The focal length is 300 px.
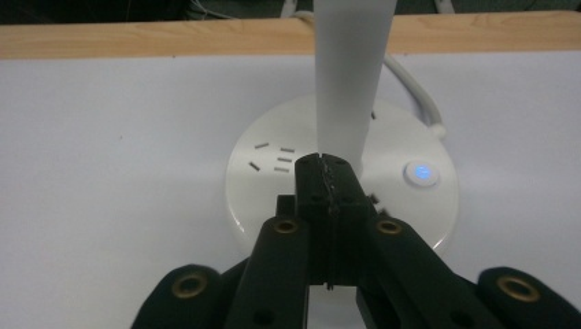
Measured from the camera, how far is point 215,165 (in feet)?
0.635

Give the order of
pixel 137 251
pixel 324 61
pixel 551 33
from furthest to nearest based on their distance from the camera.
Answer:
pixel 551 33 → pixel 137 251 → pixel 324 61

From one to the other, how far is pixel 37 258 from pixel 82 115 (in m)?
0.113

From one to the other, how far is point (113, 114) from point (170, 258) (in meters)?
0.133

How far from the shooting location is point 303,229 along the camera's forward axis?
0.242ft

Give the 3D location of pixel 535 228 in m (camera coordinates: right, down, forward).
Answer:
(0.130, 0.034, 0.156)

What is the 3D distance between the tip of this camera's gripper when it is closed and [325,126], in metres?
0.022

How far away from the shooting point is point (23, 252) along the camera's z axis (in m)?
0.166

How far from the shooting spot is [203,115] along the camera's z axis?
221mm

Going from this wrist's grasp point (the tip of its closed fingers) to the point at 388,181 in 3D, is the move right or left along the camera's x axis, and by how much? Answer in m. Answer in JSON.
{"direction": "right", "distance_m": 0.039}

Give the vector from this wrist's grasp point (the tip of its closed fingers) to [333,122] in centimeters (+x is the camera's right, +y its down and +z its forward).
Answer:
(0.8, -2.3, 0.3)

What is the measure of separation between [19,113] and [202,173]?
0.171 m

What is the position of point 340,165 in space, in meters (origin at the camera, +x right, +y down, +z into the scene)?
(0.018, 0.000, 0.107)

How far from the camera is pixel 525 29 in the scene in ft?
0.962

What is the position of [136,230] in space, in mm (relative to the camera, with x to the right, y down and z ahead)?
(-88, 38, 170)

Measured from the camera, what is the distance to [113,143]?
0.211 metres

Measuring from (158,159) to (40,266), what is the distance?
8.5cm

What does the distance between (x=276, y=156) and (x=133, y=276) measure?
0.319ft

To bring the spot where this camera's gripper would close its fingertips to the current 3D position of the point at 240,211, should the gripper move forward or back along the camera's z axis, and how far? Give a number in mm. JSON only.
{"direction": "forward", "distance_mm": 29}

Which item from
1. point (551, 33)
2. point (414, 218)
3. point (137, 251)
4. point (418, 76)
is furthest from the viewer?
point (551, 33)

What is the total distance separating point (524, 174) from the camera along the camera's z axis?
17.6cm

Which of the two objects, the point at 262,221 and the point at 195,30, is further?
the point at 195,30

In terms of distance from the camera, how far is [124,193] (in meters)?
0.185

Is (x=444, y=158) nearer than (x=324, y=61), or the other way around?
(x=324, y=61)

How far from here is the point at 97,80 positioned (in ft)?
0.834

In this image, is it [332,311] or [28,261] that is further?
[28,261]

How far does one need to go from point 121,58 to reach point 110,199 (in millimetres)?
154
